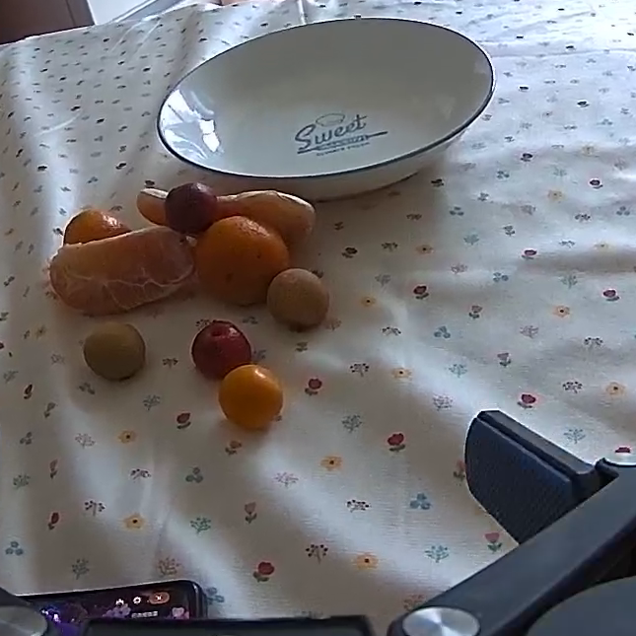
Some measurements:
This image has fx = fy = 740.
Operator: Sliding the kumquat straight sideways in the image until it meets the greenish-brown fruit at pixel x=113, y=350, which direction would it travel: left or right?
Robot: Left.
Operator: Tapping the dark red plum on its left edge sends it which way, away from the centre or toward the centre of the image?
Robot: Toward the centre.
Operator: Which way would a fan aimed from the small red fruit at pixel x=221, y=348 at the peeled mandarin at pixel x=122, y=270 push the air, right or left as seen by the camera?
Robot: Left.
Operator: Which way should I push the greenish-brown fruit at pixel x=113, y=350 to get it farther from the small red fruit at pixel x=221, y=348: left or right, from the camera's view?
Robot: Left.
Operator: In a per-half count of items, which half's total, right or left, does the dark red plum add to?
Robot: Left.
